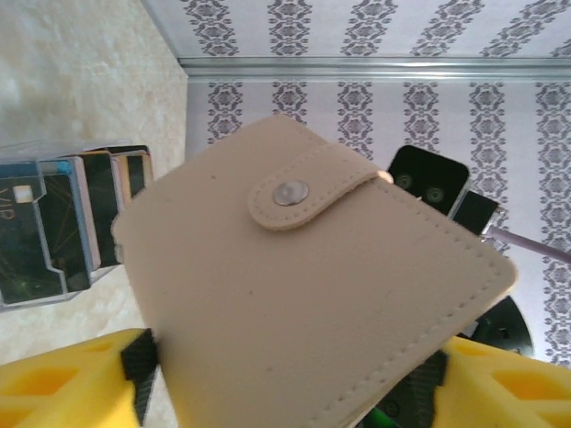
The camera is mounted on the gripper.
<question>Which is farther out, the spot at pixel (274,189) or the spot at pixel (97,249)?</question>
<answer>spot at pixel (97,249)</answer>
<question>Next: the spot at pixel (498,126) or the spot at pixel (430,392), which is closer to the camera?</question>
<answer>spot at pixel (430,392)</answer>
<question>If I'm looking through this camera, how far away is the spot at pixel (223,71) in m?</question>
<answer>0.734</answer>
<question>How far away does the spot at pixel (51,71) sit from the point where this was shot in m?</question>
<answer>0.302</answer>
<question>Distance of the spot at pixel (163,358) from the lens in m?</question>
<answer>0.089</answer>
